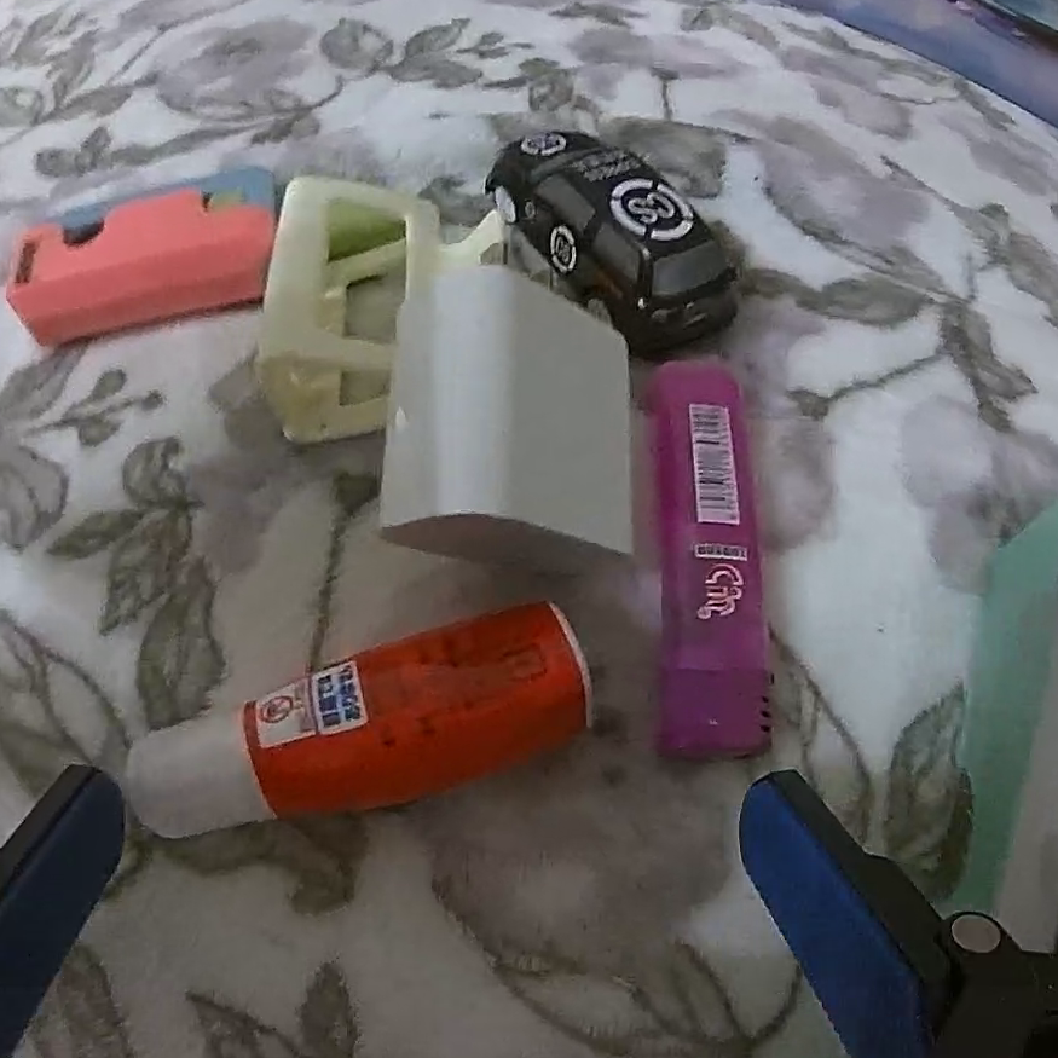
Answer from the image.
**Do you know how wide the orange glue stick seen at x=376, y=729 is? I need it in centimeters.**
About 2.3 cm.

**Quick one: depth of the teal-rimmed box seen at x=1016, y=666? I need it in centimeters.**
About 10.2 cm.

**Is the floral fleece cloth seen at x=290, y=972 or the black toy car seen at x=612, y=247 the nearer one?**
The floral fleece cloth.

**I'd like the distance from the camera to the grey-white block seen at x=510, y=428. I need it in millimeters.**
About 106 mm.

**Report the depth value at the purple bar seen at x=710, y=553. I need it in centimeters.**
About 12.6 cm.

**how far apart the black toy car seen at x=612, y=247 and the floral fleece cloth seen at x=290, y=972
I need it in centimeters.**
About 15.2 cm.

